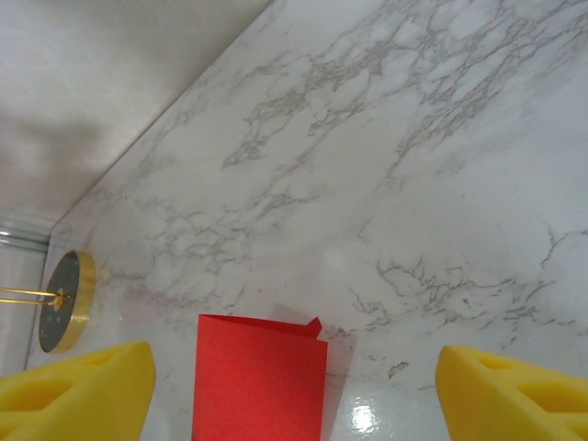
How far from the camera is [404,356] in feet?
0.666

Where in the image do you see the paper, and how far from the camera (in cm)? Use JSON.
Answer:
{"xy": [260, 376], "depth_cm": 21.7}

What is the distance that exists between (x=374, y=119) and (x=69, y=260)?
52.3 cm

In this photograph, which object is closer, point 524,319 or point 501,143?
point 524,319

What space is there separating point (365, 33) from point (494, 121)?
0.142 metres

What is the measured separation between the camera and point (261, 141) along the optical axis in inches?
13.59

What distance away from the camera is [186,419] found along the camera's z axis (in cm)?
31.2

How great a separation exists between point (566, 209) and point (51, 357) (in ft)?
2.193

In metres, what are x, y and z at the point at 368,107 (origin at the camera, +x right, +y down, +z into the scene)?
(0.056, -0.086, 0.268)

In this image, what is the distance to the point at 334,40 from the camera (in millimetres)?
313

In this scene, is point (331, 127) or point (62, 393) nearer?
point (62, 393)

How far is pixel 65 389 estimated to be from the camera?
70 mm

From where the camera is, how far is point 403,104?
248mm

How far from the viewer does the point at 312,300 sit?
0.256m

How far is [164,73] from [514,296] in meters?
0.465

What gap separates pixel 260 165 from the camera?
337 mm

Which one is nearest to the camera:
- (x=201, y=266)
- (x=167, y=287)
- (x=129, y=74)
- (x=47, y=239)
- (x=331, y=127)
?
(x=331, y=127)

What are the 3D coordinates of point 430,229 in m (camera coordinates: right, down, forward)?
(0.081, 0.003, 0.213)
